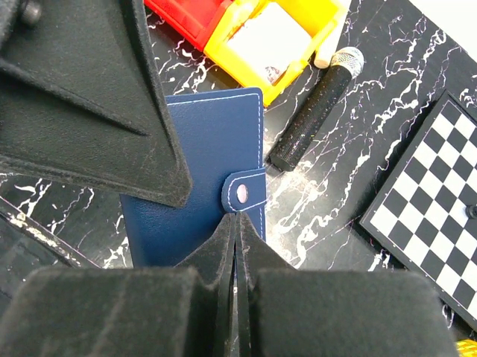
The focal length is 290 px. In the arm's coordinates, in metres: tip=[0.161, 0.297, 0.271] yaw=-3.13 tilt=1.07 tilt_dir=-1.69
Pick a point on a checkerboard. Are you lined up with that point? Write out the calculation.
Checkerboard: at (416, 217)
Where the gripper would land if lowered vertically: (194, 231)
Error right in the image ~ 0.346 m
Error up in the image ~ 0.023 m
Image right, in the arm's axes = (cos(yaw), sin(yaw)) = (cos(-3.13), sin(-3.13)) = (-1.000, -0.012)
Image up, in the arm's axes = (-sin(yaw), cos(yaw)) = (0.012, -1.000)
Move = error right * image right + error up * image up = 0.346 * (-1.000, -0.012) + 0.023 * (0.012, -1.000) = (-0.346, -0.027) m
New position = tip + move = (0.161, 0.297) + (-0.346, -0.027) = (-0.185, 0.270) m
Length of the move = sqrt((-0.346)**2 + (-0.027)**2) = 0.347 m
Lined up (within 0.02 m)? 0.347 >= 0.02, so no
